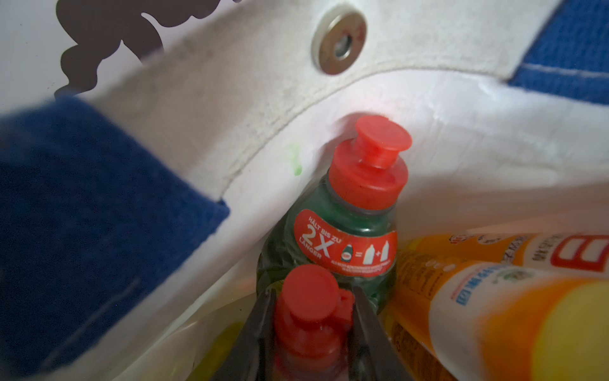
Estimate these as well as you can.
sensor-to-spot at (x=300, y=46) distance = 5.4 centimeters
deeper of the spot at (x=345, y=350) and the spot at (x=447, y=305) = The spot at (x=447, y=305)
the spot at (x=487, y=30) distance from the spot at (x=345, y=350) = 10.2 centimeters
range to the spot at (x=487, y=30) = 6.7 centimeters
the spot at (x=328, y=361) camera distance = 7.5 centimeters
